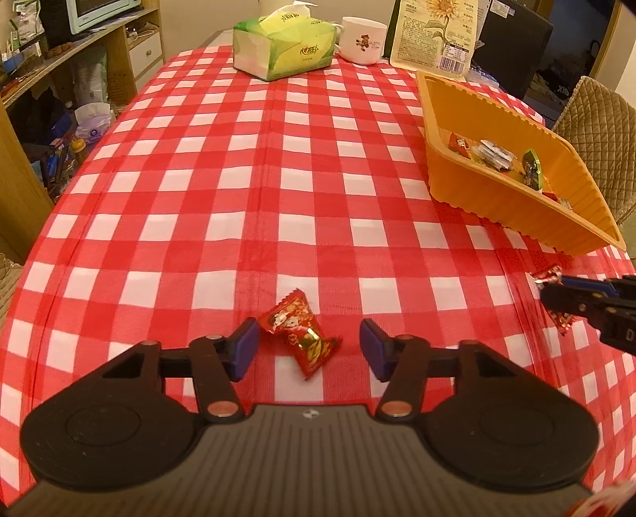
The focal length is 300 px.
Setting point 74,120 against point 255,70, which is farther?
point 74,120

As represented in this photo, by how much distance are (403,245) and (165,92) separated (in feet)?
1.238

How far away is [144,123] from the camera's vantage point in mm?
299

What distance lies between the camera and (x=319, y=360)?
0.158 metres

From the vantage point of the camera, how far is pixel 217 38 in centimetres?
54.1

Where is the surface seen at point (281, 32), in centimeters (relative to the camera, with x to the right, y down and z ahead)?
(-4.1, -30.6, 33.0)

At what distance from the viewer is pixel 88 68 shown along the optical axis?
0.680 metres

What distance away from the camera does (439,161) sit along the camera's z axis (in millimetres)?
216

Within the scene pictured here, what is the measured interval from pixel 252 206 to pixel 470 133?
31.1 cm

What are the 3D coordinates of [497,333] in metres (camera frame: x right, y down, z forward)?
(0.141, 0.062, 0.186)

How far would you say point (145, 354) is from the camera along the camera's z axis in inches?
3.20

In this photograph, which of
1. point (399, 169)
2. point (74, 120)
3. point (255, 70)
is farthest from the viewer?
point (74, 120)

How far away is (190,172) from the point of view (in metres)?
0.250

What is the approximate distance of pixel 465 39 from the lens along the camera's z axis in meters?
0.445

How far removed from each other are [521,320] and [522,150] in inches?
10.88

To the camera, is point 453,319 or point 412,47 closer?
point 453,319

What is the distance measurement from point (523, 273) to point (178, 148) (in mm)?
357
